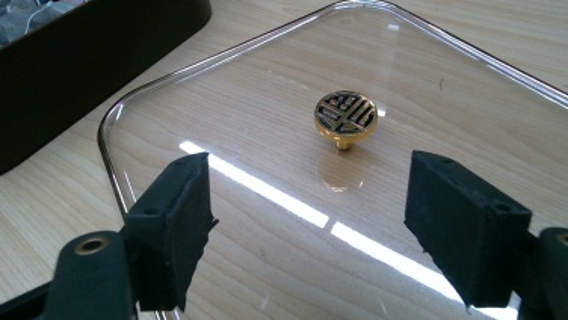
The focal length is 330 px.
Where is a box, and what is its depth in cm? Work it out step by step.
Position in the image: (40, 83)
Opposite edges: (50, 23), (95, 105)
Apparent span = √((95 − 50)² + (105 − 23)²) = 94 px
True span ≈ 6.0 cm
Depth = focal length × true span / apparent span = 330 × 6.0 / 94 = 21.1 cm
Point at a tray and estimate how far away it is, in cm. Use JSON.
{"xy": [314, 263], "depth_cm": 15.4}
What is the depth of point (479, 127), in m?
0.193
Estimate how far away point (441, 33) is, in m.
0.249
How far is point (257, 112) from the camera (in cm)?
21.8
